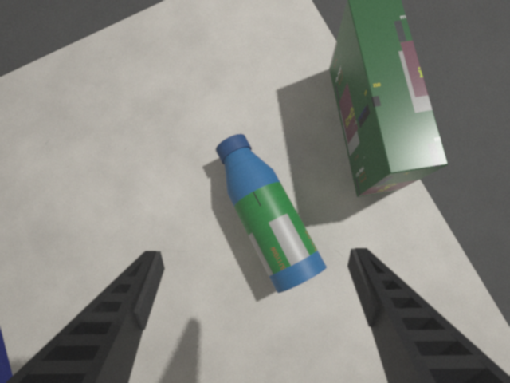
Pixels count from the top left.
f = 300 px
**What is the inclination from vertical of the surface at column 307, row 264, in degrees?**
66

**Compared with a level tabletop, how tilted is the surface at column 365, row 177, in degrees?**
90

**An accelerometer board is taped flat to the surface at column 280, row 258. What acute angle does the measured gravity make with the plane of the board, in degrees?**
71

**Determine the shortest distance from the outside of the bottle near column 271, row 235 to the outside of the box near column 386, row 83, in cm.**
5.7

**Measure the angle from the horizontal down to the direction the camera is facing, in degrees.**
78

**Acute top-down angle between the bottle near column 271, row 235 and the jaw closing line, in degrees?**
64

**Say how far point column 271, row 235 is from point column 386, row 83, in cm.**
13.5

